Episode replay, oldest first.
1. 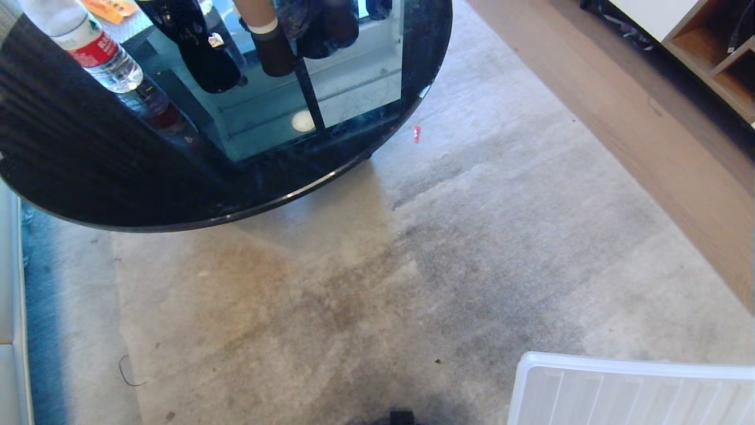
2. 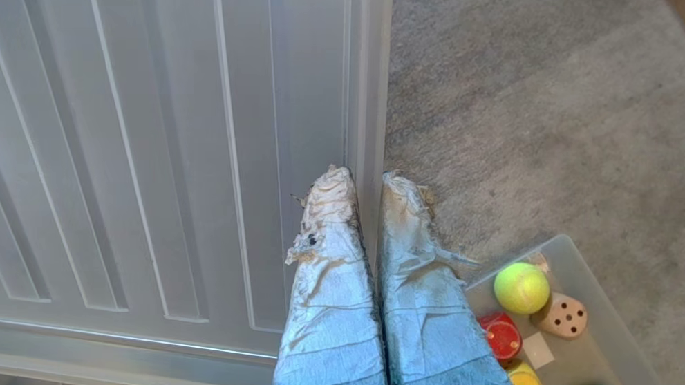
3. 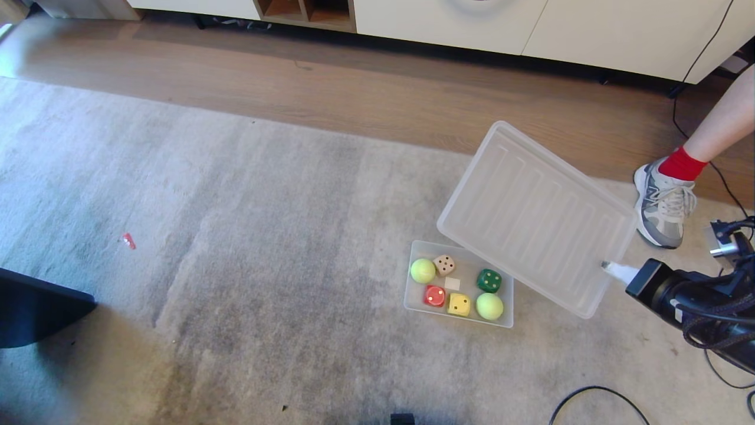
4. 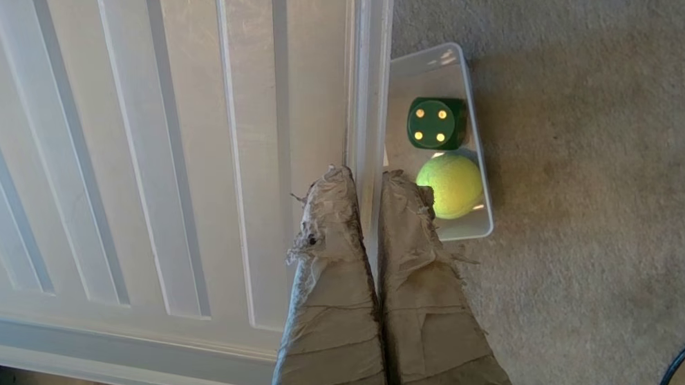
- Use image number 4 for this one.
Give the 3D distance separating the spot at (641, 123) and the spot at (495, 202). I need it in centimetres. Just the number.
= 14.8
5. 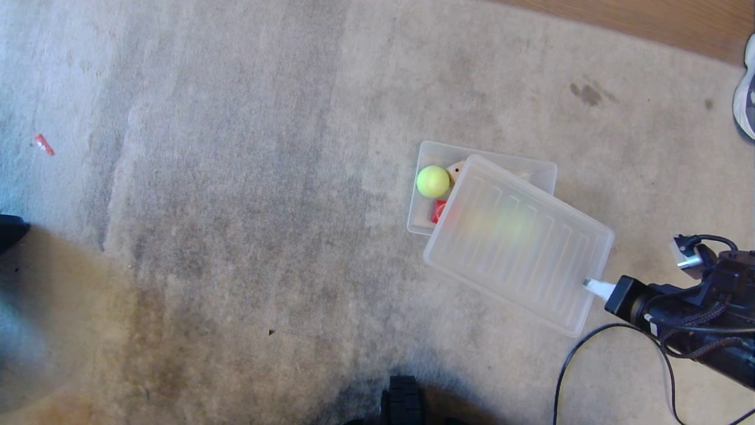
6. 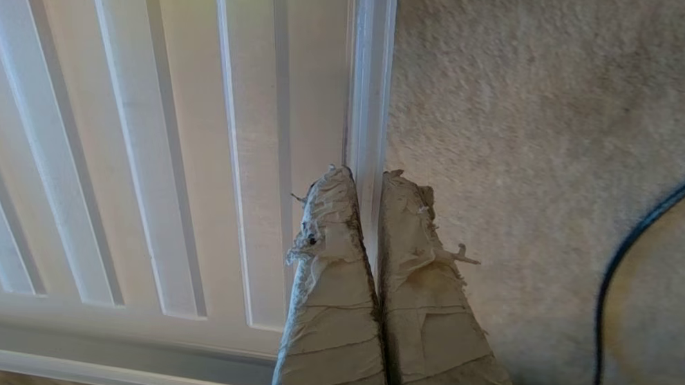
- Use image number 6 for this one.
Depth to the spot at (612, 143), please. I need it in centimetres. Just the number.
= 26.8
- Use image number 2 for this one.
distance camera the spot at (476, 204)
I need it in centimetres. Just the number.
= 63.3
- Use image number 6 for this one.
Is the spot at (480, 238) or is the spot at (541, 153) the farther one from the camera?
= spot at (480, 238)
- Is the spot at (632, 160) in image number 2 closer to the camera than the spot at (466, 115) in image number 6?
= no
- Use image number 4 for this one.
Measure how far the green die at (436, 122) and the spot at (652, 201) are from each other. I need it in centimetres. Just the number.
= 21.4
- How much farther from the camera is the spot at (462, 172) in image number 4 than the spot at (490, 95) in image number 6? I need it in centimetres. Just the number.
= 17.8
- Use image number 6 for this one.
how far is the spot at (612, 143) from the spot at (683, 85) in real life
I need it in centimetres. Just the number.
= 4.3
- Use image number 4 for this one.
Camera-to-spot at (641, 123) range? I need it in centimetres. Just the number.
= 42.1
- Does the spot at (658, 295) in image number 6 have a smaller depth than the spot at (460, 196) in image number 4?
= yes
